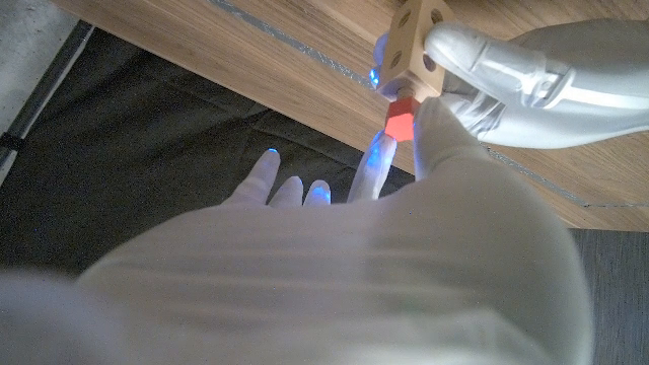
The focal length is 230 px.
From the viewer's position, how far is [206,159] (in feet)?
1.771

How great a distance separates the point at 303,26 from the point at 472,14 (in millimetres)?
208

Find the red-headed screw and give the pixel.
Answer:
[400, 120]

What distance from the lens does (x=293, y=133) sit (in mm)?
608

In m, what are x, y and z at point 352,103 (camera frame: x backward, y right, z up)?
(-0.461, 0.048, 0.163)

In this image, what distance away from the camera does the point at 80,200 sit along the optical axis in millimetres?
462

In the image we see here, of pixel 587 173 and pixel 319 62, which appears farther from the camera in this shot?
pixel 587 173

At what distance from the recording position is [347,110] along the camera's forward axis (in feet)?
1.588

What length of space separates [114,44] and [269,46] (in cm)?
39.5

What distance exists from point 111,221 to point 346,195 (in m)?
0.543

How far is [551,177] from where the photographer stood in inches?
19.71

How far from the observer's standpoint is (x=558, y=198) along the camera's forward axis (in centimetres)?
58.0

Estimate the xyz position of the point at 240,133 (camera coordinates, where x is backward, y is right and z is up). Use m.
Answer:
(-0.568, -0.222, 0.132)

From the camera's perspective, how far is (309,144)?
621 mm

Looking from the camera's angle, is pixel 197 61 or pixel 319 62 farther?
pixel 197 61

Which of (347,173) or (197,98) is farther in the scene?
(347,173)

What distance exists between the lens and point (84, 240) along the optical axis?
460mm

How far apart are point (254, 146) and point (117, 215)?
0.316m
